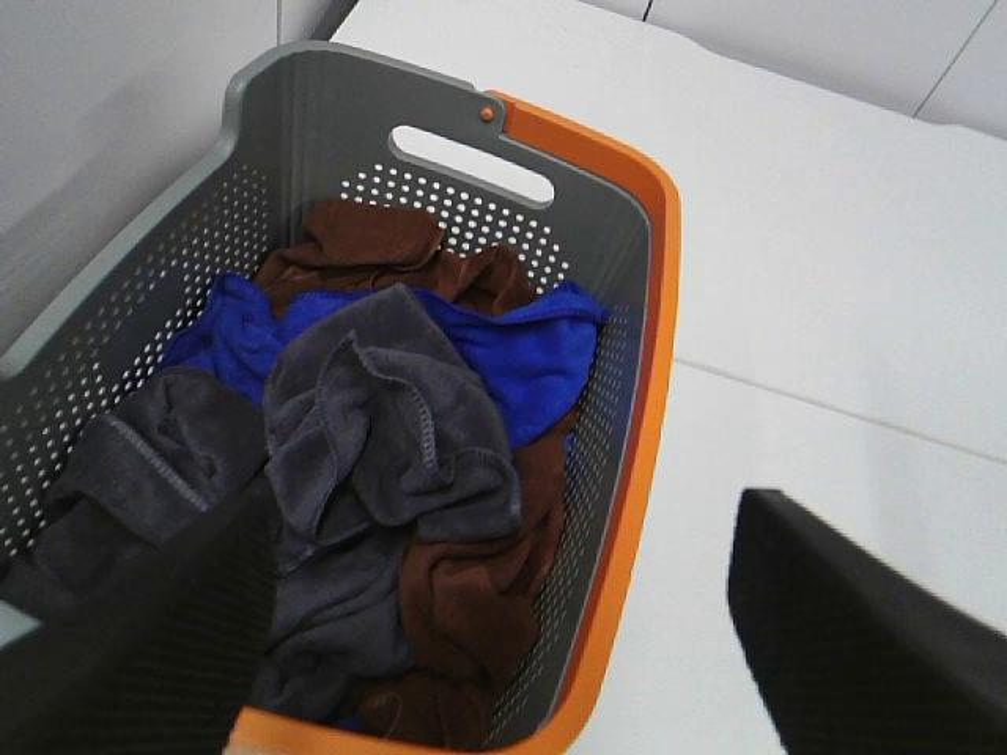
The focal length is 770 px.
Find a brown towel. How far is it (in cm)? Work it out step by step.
Pixel: (357, 244)
Edge pixels: (266, 258), (516, 256)
Size in the image = √((516 - 266)² + (258 - 256)²) = 250 px
Actual size ≈ 17.1 cm
Distance from the camera = focal length × actual size / size in the image = 770 × 17.1 / 250 = 52.7 cm
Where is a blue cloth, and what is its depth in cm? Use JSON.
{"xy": [532, 353], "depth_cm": 49.7}
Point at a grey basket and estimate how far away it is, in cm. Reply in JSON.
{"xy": [312, 110], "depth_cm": 49.8}
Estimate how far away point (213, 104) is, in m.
0.650
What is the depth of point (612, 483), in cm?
34.5
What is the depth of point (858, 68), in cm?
108.4
